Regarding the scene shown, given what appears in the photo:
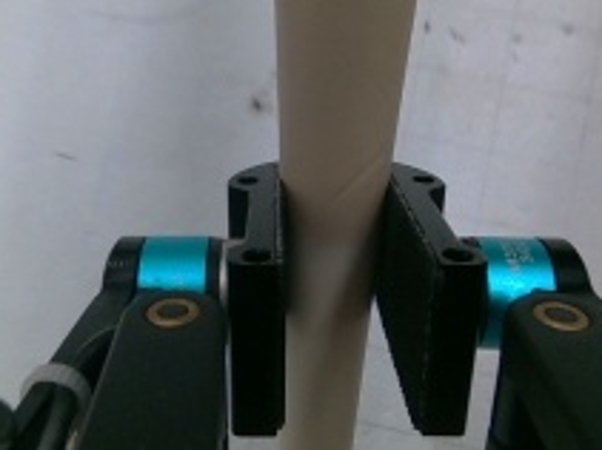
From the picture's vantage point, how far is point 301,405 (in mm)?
98

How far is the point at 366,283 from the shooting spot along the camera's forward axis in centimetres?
9.4

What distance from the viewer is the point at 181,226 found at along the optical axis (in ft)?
0.564

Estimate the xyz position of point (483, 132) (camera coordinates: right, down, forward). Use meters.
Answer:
(0.050, -0.026, 0.172)

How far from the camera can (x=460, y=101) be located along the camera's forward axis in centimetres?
17.3

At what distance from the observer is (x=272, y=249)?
0.249 ft

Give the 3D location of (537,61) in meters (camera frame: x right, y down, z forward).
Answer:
(0.066, -0.046, 0.173)

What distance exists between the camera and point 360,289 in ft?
0.306

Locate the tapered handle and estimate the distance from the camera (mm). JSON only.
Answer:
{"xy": [346, 44], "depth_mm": 72}

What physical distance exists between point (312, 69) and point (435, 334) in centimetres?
3.7

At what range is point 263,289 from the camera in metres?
0.074

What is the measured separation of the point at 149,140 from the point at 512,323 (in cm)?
12.6

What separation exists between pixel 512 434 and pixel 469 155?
10.9 cm

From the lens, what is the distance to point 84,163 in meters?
0.173

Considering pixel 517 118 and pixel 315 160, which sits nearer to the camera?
pixel 315 160

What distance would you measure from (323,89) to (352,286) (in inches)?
1.22

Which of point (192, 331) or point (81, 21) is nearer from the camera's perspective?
point (192, 331)
